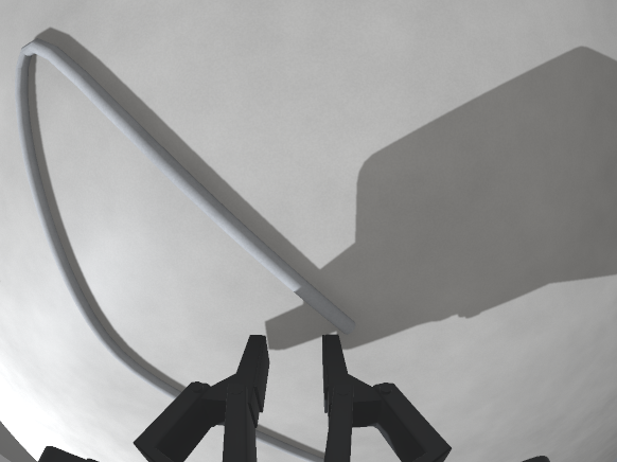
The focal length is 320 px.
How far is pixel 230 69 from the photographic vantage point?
96 mm

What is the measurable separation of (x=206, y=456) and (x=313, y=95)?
0.821 feet

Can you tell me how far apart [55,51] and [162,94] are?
5.6cm

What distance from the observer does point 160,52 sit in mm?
93

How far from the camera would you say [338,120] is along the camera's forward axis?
0.102m

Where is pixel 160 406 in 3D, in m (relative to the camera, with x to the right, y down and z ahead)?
(-0.096, 0.112, 0.167)

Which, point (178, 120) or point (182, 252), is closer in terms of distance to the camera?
point (178, 120)

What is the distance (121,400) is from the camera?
0.554ft

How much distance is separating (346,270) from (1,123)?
184 millimetres

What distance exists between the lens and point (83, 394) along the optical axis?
17.2cm

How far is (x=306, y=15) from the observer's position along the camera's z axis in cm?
8.8

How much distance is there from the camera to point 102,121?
4.01 inches

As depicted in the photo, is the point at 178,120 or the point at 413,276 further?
the point at 413,276

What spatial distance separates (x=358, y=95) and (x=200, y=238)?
79 mm

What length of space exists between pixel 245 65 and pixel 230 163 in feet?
0.115

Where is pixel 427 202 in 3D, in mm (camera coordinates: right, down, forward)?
(45, -11, 113)

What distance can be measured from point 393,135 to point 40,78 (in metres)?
0.151

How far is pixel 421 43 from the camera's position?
90 millimetres

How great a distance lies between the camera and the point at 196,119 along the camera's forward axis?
0.102 meters

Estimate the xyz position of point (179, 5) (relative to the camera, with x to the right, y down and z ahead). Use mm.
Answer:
(-46, -79, 86)
